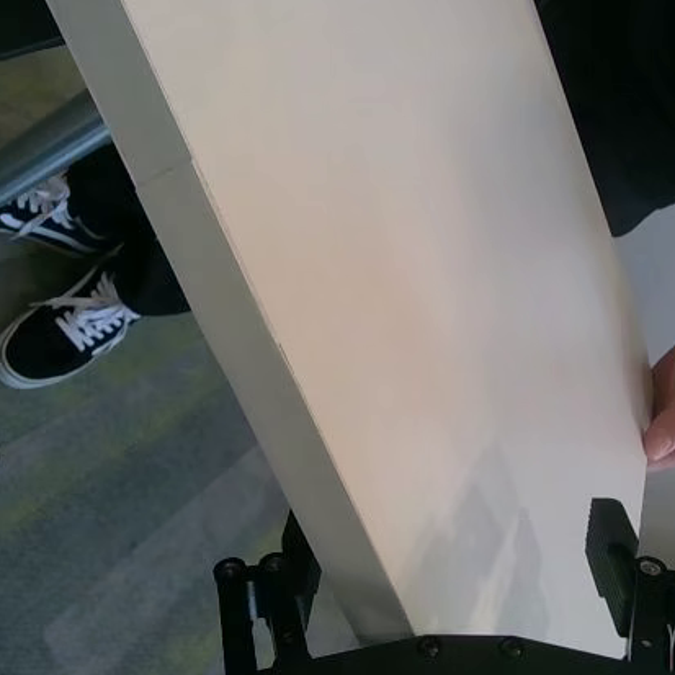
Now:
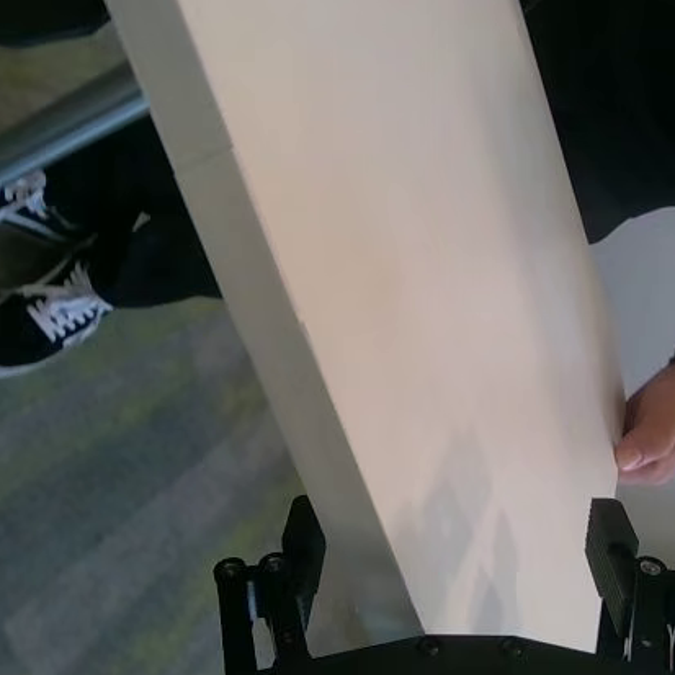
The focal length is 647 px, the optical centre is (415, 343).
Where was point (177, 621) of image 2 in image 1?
[213, 625]
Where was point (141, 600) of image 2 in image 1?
[177, 605]
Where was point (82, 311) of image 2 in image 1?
[109, 320]
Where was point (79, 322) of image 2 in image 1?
[107, 332]
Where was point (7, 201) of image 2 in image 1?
[32, 214]
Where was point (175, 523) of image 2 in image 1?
[209, 528]
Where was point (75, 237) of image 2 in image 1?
[102, 248]
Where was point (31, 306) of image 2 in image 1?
[60, 317]
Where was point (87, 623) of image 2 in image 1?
[124, 629]
